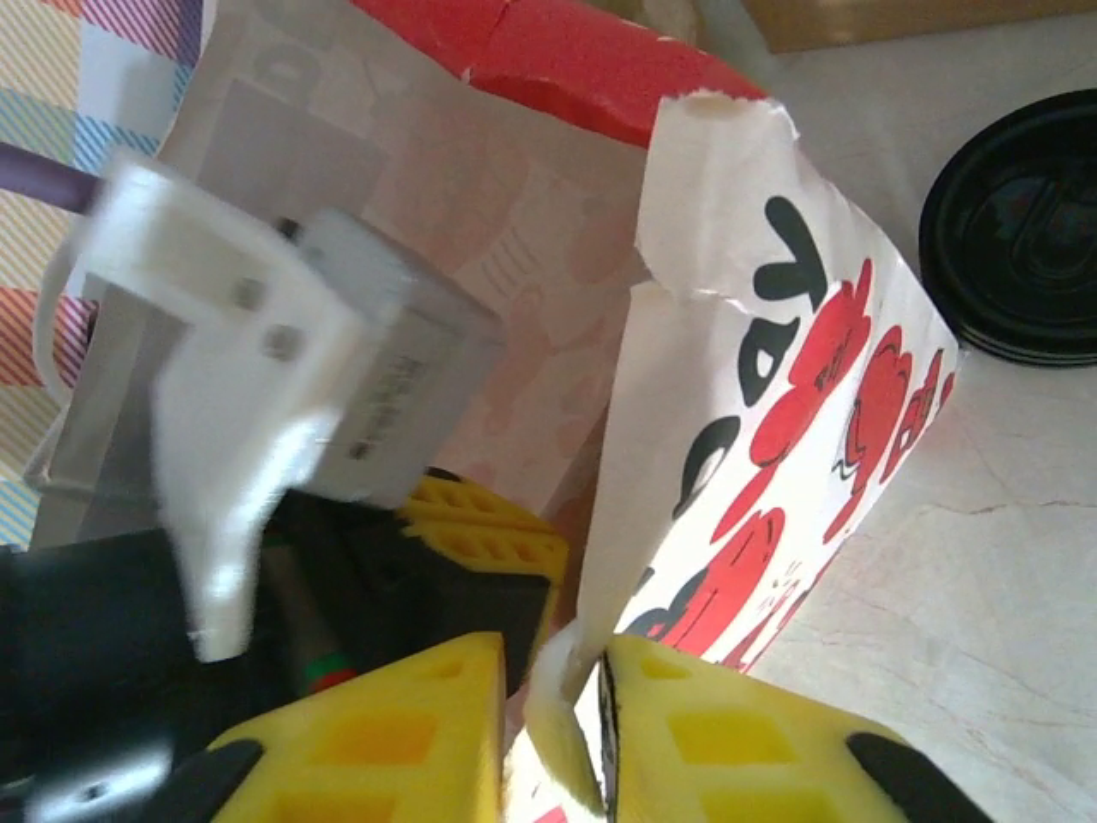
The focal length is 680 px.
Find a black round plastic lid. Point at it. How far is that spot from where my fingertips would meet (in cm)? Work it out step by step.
Where the fingertips would meet: at (551, 667), depth ≈ 9.3 cm
Black round plastic lid: at (1007, 235), depth ≈ 24.0 cm
Ahead = object depth - fingertip depth = 24.0 - 9.3 = 14.7 cm
Right of the fingertips ≈ 16.7 cm
Down from the fingertips ≈ -9.9 cm
Total distance = √(ahead² + right² + down²) = √(14.7² + 16.7² + (-9.9)²) = 24.4 cm
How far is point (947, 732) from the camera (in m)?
0.276
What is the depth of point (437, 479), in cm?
19.0
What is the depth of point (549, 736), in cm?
8.8
